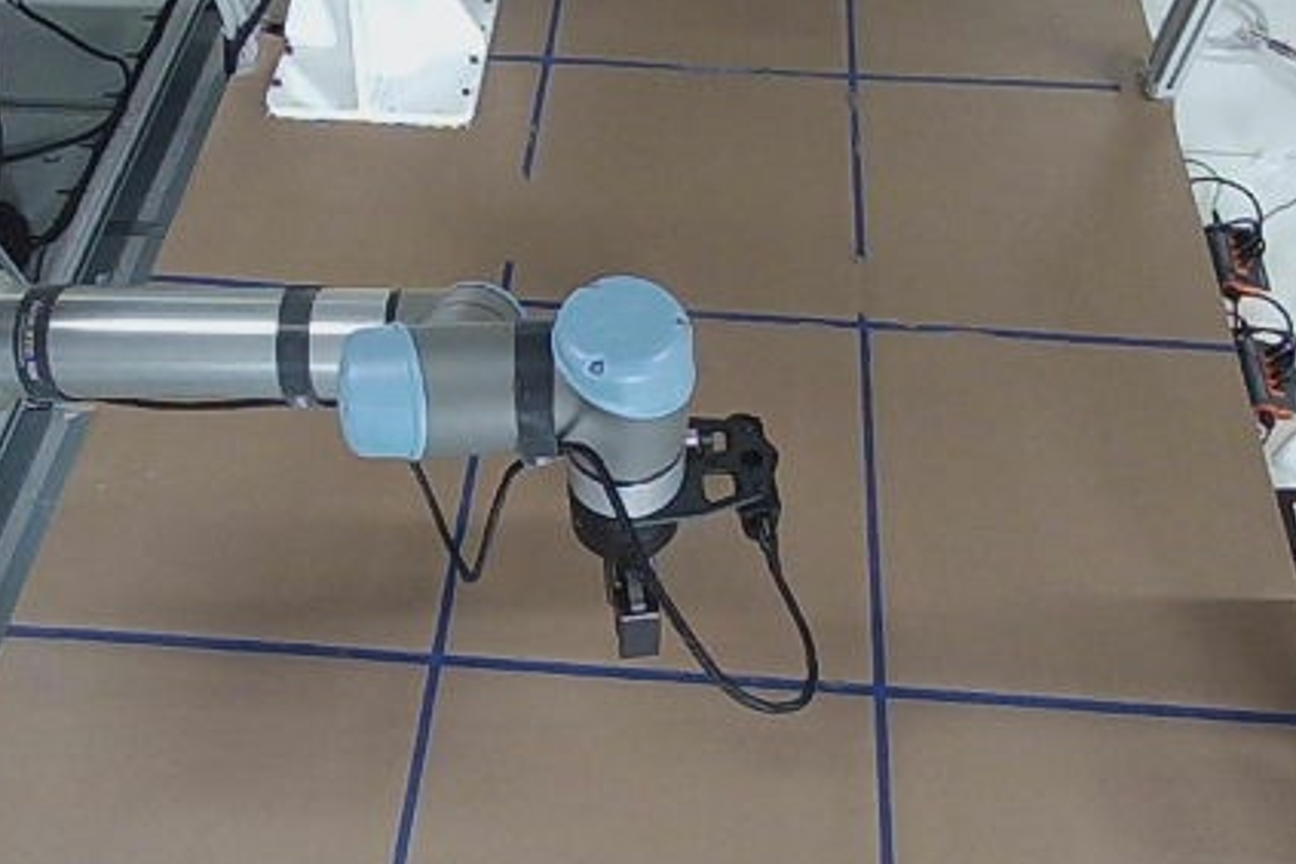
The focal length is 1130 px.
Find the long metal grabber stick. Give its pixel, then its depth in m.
(1245, 22), 1.689 m
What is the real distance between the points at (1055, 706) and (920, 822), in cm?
16.5
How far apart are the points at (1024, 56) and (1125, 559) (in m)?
0.718
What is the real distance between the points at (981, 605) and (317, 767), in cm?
61.3
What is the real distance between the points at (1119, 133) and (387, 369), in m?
1.114
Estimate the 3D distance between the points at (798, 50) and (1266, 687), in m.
0.925
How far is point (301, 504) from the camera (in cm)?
111.5
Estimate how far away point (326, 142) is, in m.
1.399
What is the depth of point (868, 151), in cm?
139.3
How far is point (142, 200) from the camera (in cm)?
246.1
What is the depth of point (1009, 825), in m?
0.944
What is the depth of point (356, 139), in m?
1.401
